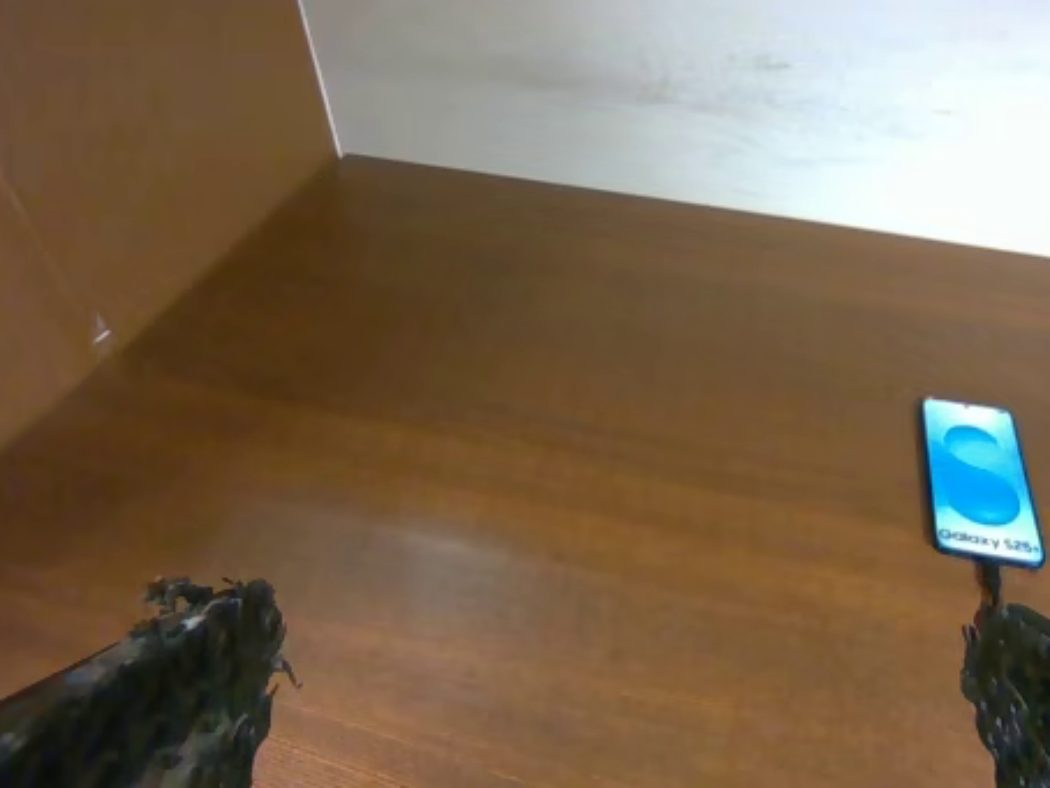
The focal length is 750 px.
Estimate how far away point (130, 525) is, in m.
0.520
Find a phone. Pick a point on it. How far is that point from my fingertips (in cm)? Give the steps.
Where the fingertips would meet: pixel (631, 638), depth ≈ 9.5 cm
Phone: pixel (988, 530), depth ≈ 54.2 cm
Forward = object depth - fingertip depth = 54.2 - 9.5 = 44.7 cm
Right of the fingertips ≈ 25.5 cm
Down from the fingertips ≈ 8.0 cm
Straight-line distance = sqrt(forward^2 + right^2 + down^2) = sqrt(44.7^2 + 25.5^2 + 8.0^2) = 52.1 cm
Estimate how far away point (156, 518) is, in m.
0.526
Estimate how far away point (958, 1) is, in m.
0.691
